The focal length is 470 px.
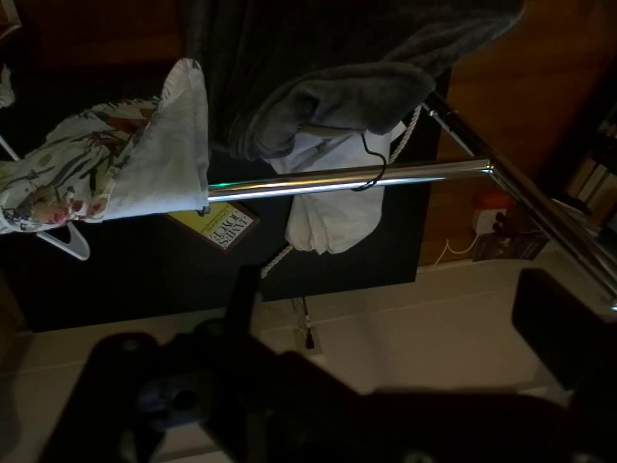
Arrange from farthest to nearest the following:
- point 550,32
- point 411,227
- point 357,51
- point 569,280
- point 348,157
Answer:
1. point 569,280
2. point 550,32
3. point 411,227
4. point 348,157
5. point 357,51

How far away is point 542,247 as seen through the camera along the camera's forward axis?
171.1cm

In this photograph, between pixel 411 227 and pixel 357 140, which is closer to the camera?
pixel 357 140

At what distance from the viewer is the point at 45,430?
1263 mm

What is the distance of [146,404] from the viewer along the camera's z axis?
9.4 centimetres

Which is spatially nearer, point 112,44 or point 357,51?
point 357,51

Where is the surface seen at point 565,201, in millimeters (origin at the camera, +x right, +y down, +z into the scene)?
(853, -99, 1582)

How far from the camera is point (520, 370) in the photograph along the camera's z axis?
140.4 cm

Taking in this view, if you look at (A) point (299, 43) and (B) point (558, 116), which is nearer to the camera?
(A) point (299, 43)

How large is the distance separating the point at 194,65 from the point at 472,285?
135.6cm

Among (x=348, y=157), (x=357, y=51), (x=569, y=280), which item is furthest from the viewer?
(x=569, y=280)

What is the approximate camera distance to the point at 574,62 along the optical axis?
4.603 feet

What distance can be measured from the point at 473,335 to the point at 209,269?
92.5 cm

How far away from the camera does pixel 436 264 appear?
1.749 metres

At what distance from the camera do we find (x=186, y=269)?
3.294 feet

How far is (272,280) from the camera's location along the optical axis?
106.7 cm

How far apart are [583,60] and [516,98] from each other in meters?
0.206

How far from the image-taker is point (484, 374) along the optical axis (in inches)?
54.81

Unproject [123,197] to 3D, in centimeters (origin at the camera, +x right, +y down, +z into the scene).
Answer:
(-17.2, -3.1, 43.5)

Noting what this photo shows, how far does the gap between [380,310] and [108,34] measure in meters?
1.138

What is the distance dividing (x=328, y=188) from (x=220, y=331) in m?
0.368

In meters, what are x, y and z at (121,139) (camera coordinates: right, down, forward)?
(-0.202, -0.100, 0.507)

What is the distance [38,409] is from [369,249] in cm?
103.6
